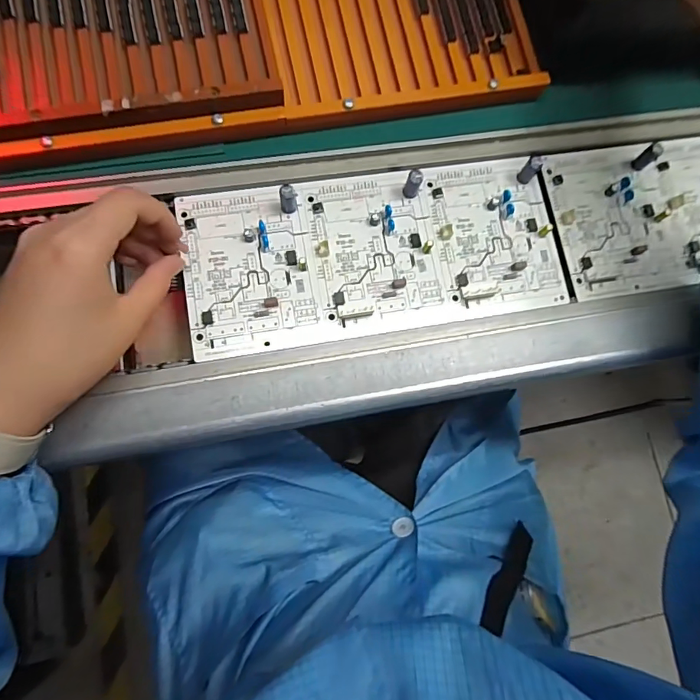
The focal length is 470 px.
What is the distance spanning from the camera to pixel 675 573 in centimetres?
31.3

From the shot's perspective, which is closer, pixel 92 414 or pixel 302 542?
pixel 92 414

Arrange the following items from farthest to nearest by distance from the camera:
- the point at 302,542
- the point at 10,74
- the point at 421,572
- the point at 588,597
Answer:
the point at 588,597, the point at 302,542, the point at 421,572, the point at 10,74

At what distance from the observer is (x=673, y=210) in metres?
0.343

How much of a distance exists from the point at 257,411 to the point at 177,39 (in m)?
0.238

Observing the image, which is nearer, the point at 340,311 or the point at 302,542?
the point at 340,311

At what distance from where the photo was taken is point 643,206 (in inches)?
13.37

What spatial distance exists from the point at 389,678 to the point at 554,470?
100.1 cm

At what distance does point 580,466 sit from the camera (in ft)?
3.590

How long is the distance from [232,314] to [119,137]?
125 millimetres

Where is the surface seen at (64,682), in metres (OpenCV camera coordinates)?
(-0.531, 0.620, 0.867)

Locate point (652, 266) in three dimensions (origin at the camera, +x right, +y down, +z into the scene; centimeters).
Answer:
(21.7, -5.9, 33.3)

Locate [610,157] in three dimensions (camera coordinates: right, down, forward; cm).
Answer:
(19.3, -14.3, 34.5)

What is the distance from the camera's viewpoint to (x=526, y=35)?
1.083 feet

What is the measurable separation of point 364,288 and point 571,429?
0.976 m

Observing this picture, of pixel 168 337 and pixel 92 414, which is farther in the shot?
pixel 168 337

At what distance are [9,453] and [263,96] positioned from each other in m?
0.242

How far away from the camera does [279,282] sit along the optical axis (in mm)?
306

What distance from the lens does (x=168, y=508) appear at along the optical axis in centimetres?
48.9

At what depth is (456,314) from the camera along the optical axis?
0.312m

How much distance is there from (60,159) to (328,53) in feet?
0.610

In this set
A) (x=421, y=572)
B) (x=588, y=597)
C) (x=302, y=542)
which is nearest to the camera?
(x=421, y=572)

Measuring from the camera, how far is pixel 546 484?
1118 millimetres
